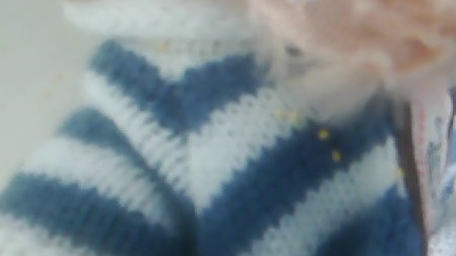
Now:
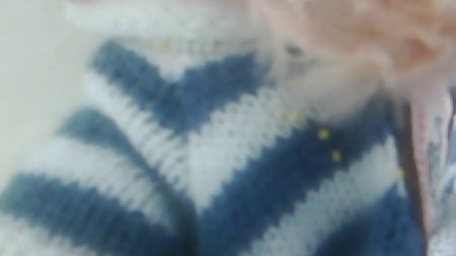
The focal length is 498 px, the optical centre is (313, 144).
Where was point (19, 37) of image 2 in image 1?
out of view
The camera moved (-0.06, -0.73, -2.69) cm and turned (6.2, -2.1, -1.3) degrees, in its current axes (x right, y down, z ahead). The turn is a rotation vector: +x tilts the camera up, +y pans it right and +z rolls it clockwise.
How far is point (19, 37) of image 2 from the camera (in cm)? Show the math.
Match in image 1: out of view, so can't triangulate
Estimated depth ≈ 16.8 cm
